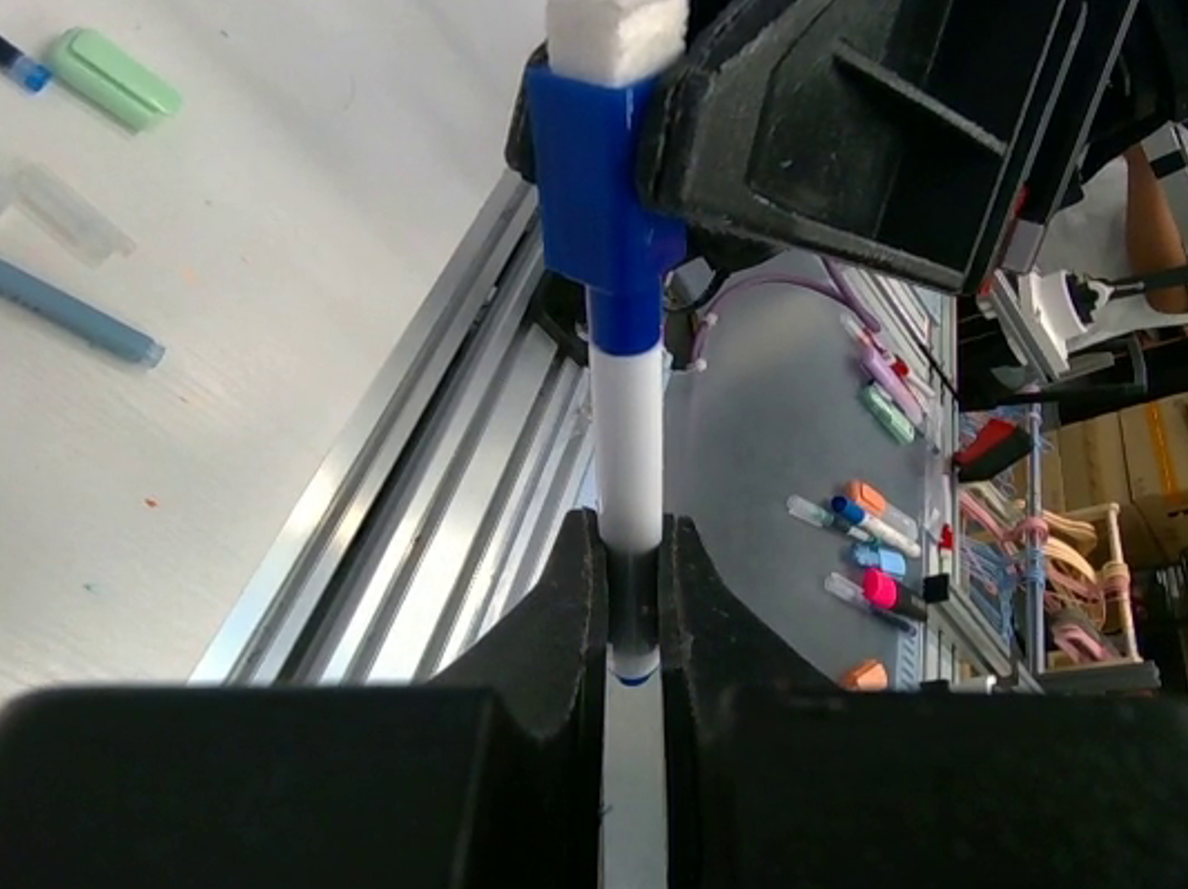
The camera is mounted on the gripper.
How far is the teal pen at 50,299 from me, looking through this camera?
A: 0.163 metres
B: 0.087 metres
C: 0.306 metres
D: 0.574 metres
C
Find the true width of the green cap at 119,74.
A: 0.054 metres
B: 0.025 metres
B
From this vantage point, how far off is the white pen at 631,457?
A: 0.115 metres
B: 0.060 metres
A
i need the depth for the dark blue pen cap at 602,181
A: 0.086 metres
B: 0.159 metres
A
